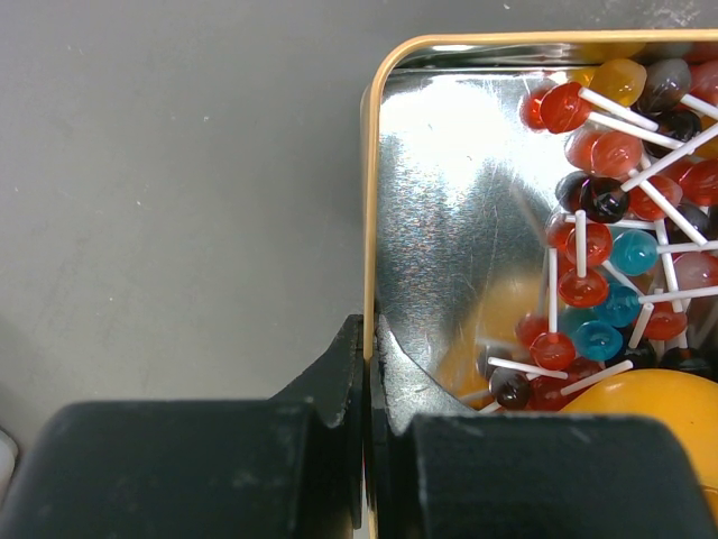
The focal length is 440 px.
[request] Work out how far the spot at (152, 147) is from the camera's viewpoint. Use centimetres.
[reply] Roughly 19.3cm from the viewpoint.
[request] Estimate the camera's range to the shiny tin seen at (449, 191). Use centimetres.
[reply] About 15.5cm.
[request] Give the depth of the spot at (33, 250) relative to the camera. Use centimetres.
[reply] Estimated at 23.0cm.
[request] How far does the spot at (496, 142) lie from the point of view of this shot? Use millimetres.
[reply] Roughly 147mm.
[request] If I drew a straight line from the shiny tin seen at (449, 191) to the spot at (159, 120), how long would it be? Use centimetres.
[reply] Just about 12.9cm.
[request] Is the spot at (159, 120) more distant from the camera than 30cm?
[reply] No
